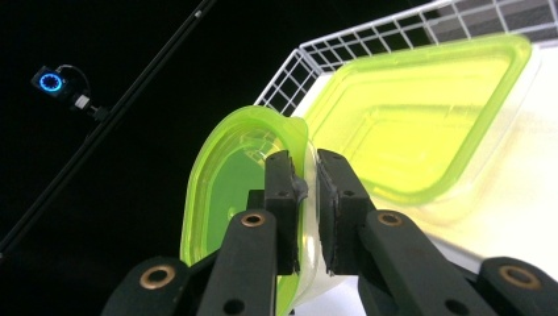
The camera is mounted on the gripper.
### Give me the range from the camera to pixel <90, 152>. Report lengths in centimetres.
101

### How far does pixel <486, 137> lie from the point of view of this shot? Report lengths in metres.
0.13

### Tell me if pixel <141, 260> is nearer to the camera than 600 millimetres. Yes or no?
No.

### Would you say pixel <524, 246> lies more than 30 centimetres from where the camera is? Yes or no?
No.

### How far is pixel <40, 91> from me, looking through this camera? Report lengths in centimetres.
94

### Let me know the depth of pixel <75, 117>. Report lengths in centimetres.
100

